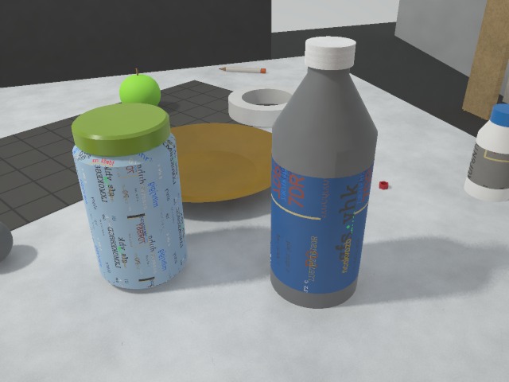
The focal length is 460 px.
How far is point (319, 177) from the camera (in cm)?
28.3
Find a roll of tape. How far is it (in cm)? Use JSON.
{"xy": [258, 97], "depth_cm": 71.4}
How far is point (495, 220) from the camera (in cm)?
43.8
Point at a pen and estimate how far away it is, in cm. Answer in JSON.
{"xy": [244, 69], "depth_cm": 87.1}
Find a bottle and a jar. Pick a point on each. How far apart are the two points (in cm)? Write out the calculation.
Bottle: pixel (320, 181), depth ≈ 28.4 cm
Jar: pixel (131, 192), depth ≈ 30.9 cm
Gap in the image plane ≈ 12.5 cm
Depth gap = 30.9 - 28.4 = 2.5 cm
Straight-line distance = √(gap in the image plane² + depth gap²) = √(12.5² + 2.5²) = 12.7 cm
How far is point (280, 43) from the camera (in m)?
4.882
